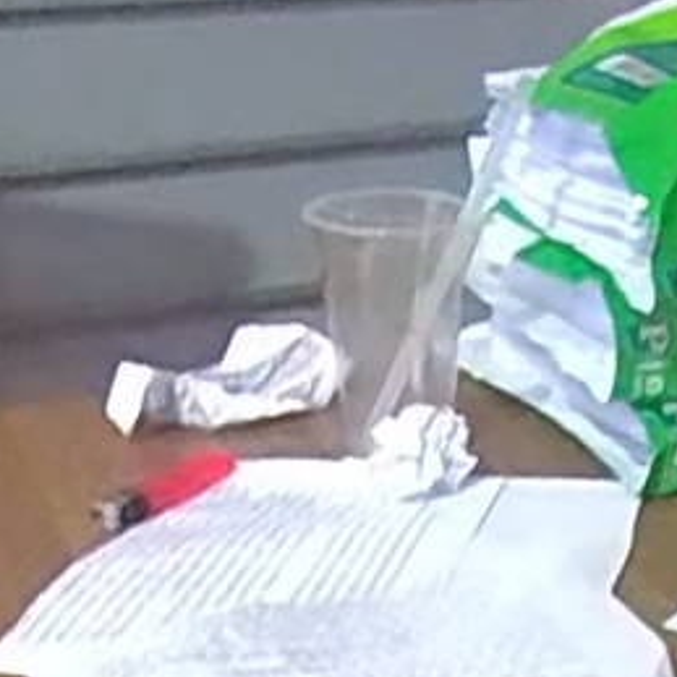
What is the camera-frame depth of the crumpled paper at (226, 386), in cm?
82.6
